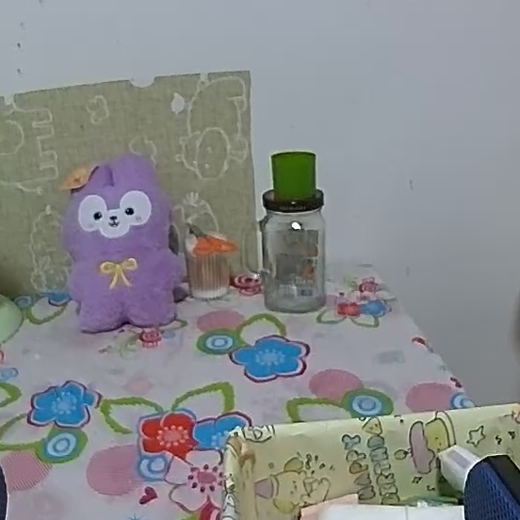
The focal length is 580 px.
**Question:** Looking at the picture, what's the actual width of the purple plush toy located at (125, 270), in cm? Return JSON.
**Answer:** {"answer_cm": 13}

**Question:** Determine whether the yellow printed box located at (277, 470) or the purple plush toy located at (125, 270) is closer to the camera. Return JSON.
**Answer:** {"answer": "yellow printed box"}

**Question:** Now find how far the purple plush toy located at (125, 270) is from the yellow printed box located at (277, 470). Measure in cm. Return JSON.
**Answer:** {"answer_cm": 38}

